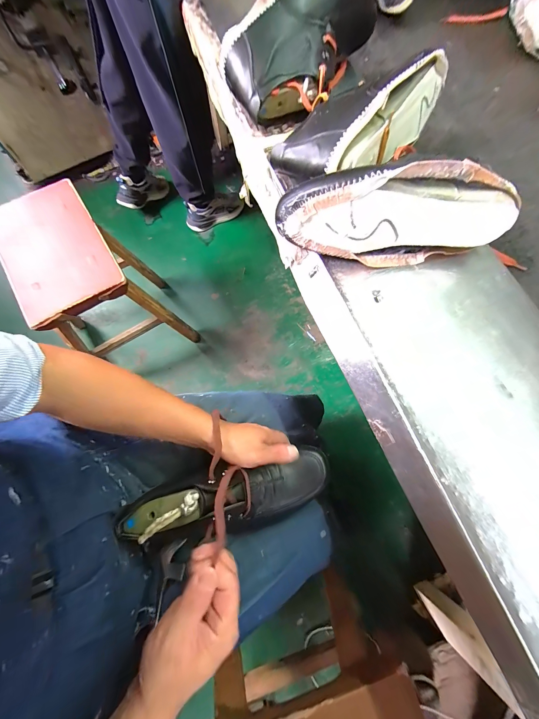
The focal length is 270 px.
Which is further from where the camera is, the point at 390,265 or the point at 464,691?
the point at 464,691

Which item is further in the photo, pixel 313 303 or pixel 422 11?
pixel 422 11

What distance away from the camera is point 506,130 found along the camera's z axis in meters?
0.460

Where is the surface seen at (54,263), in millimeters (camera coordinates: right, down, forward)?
(-474, -212, 602)

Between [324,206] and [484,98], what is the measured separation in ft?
1.584

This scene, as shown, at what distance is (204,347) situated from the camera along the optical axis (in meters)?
1.013

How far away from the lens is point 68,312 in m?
0.586

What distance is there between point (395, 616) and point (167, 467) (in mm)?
828

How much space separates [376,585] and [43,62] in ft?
6.806

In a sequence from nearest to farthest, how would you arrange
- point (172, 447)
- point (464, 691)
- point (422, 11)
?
point (172, 447) → point (422, 11) → point (464, 691)

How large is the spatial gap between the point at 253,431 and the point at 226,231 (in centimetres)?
101.8

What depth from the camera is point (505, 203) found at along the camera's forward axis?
0.913ft

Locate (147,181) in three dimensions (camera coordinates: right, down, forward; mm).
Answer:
(-492, -717, 1101)

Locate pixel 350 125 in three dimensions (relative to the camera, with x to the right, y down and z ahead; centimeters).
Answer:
(9.2, -26.5, 30.9)

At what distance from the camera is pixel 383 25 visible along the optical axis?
52.8cm

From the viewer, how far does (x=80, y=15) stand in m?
0.890

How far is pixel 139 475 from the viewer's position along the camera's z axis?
0.396m

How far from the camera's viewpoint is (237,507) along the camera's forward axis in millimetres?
334

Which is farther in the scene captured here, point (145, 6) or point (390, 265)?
point (145, 6)

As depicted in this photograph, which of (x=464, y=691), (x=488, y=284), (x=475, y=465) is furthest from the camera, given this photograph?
(x=464, y=691)

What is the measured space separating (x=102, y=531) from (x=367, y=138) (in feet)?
1.690

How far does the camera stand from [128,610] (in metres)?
0.271

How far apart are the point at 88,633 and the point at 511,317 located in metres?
0.531
